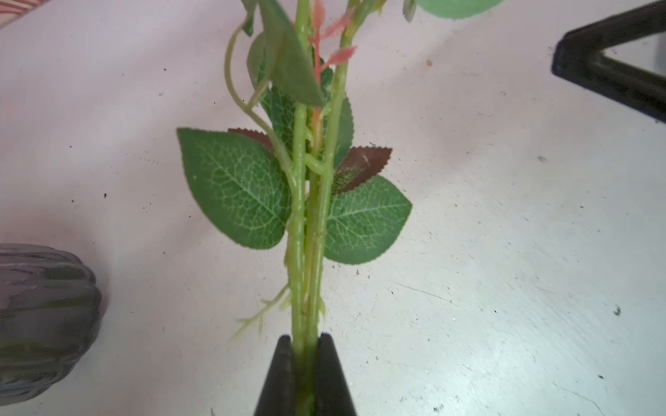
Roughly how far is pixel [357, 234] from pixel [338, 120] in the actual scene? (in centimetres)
3.5 cm
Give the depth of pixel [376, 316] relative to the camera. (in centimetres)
25.3 cm
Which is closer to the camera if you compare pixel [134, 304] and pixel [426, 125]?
pixel [134, 304]
